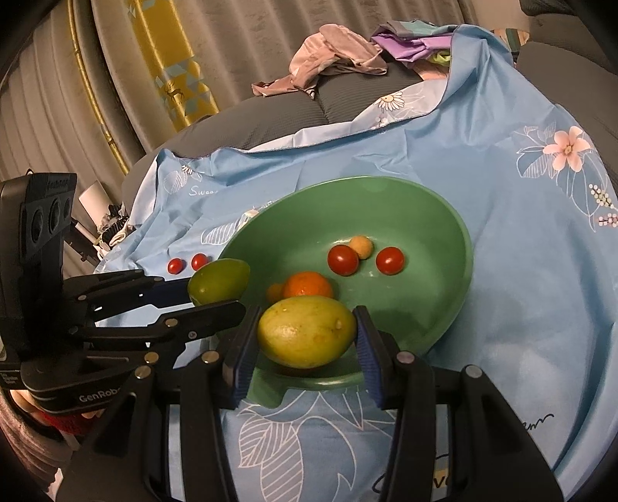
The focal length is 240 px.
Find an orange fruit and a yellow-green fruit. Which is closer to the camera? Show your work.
Orange fruit: at (303, 283), depth ≈ 20.3 cm
Yellow-green fruit: at (301, 331), depth ≈ 9.4 cm
Compare the depths: 9.4 < 20.3
Closer: yellow-green fruit
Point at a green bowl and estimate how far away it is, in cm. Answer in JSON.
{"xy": [290, 238], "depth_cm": 26.0}
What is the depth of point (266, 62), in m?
0.744
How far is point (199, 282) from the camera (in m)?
0.138
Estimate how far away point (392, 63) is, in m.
0.430
